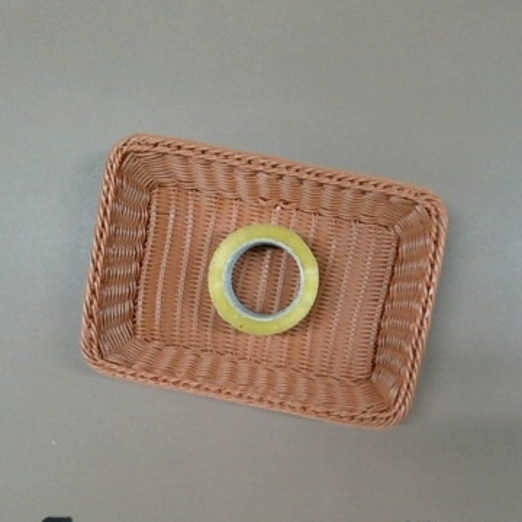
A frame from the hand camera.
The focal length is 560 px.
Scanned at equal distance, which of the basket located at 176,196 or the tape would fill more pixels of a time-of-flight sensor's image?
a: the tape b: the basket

b

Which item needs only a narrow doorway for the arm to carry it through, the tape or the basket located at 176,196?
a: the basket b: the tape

b

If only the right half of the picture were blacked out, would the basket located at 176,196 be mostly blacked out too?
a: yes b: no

b

